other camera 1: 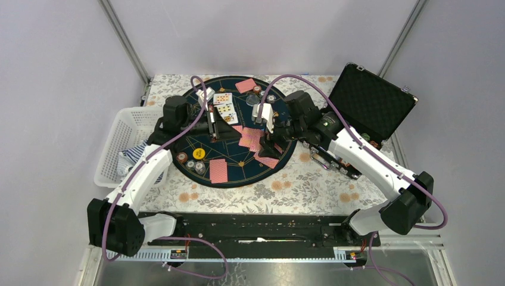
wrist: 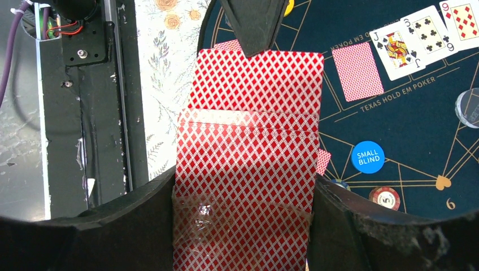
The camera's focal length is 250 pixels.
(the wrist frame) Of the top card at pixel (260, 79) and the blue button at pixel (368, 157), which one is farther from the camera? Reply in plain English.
When the blue button at pixel (368, 157) and the top card at pixel (260, 79) are compared by camera distance, the farther is the blue button.

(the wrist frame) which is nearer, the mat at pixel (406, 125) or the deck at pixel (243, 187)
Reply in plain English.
Out of the mat at pixel (406, 125) and the deck at pixel (243, 187), closest to the camera is the deck.

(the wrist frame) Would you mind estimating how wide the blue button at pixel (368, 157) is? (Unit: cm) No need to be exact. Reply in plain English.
The breadth of the blue button at pixel (368, 157) is about 5 centimetres.

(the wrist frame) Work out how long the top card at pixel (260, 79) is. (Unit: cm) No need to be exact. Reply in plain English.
The longest side of the top card at pixel (260, 79) is approximately 6 centimetres.

